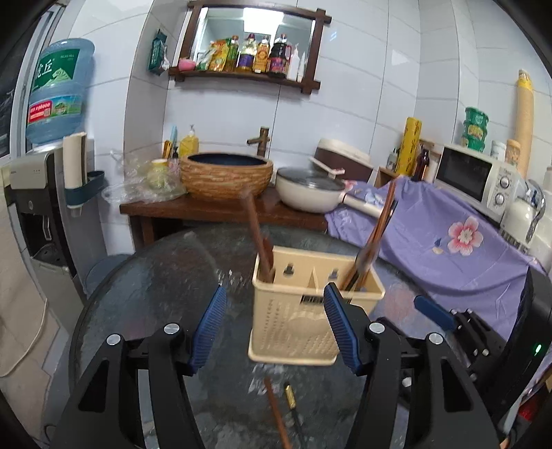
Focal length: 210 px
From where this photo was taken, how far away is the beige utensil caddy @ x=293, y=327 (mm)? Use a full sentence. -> Along the camera's viewing axis, the beige utensil caddy @ x=293, y=327 is 223 millimeters out.
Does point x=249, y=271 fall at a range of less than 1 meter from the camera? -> Yes
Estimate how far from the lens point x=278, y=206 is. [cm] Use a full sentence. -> The distance from the camera to point x=278, y=206 is 82.6 centimeters.
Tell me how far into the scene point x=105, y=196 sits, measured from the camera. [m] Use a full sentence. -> Relative to the camera, point x=105, y=196 sits at a depth of 0.583 meters.
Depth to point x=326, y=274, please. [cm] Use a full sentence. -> Point x=326, y=274 is at a depth of 26.7 centimeters.
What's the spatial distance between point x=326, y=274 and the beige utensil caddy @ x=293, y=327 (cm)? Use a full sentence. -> Going straight from point x=326, y=274 to the beige utensil caddy @ x=293, y=327 covers 8.3 centimeters.
